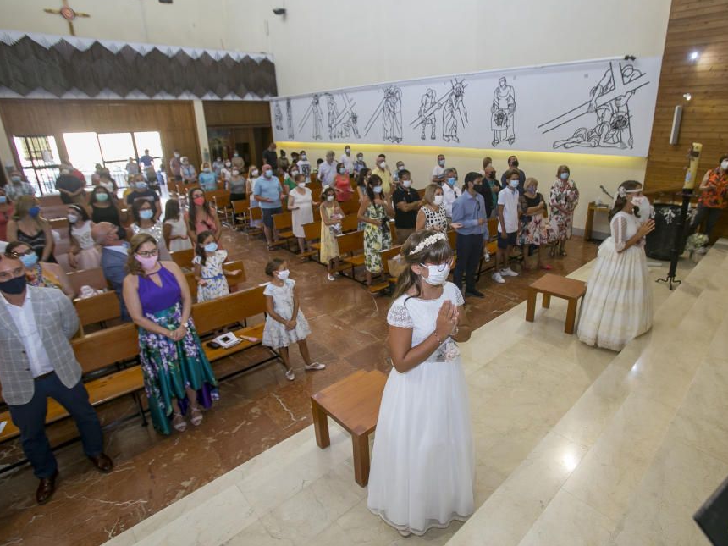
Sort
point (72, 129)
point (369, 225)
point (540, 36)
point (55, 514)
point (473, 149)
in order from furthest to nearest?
point (72, 129) → point (473, 149) → point (540, 36) → point (369, 225) → point (55, 514)

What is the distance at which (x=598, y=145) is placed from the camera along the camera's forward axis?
7820mm

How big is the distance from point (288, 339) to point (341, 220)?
10.2ft

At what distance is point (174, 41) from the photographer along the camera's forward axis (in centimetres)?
1683

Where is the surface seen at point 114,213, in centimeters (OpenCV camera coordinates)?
(-344, -82, 584)

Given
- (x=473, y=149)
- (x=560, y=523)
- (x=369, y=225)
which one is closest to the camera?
(x=560, y=523)

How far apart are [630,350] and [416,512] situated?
9.40 ft

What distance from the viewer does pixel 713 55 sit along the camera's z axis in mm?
6229

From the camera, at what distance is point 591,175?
8.19 meters

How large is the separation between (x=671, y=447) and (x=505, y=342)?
87.1 inches

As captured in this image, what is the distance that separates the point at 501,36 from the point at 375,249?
6546 mm

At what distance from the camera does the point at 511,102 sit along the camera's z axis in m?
8.92

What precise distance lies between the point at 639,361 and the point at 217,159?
51.5ft

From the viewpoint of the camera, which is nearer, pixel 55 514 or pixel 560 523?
pixel 560 523

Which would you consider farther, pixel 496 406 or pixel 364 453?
pixel 496 406

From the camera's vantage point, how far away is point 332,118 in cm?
1438

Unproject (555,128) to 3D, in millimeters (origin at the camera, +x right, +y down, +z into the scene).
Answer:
(4057, -3053, 8324)

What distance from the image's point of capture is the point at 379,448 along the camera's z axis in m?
2.26

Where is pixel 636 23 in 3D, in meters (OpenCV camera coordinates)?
(4.92, -4.50, 7.02)

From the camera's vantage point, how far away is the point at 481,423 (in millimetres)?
3228

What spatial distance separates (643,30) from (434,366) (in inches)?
326

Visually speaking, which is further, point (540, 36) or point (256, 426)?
point (540, 36)

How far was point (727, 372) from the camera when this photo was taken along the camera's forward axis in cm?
278
